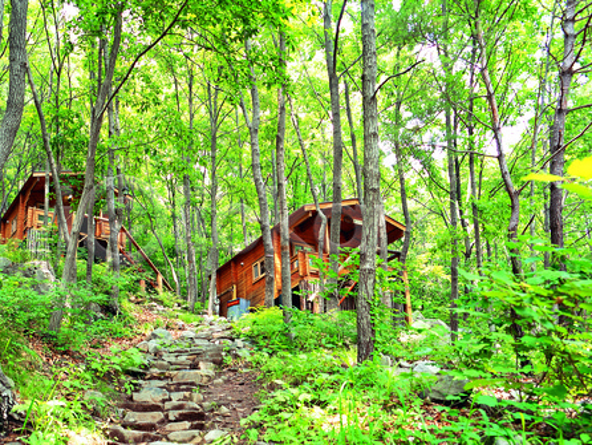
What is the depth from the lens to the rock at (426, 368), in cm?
562.9
